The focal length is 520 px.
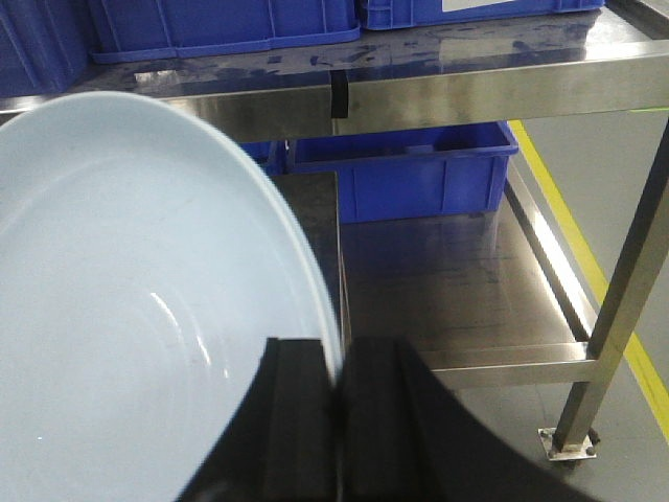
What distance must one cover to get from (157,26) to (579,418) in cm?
94.0

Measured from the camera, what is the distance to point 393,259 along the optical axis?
43.01 inches

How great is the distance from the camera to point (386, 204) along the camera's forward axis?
1158 mm

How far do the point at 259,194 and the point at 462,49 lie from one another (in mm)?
530

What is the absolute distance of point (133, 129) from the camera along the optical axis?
159mm

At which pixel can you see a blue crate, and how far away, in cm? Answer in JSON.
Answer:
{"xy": [418, 173], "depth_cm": 110.6}

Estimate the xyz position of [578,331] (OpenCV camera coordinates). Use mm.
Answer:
(407, 166, 894)

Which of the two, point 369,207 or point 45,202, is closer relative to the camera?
point 45,202

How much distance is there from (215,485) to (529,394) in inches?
50.61

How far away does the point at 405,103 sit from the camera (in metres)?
0.546

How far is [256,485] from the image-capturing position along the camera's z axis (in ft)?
0.234

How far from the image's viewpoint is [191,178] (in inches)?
6.21

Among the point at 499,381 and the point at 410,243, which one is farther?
the point at 410,243

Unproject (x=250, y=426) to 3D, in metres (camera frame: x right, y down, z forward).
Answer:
(-0.014, 0.031, 0.085)

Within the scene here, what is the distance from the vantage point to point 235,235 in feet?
0.509

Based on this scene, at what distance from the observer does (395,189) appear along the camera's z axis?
1.133 meters

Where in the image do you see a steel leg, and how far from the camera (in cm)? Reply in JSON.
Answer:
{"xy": [617, 315], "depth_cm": 77.8}

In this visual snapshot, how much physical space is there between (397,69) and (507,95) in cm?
11.6

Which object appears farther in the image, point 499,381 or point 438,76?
point 499,381
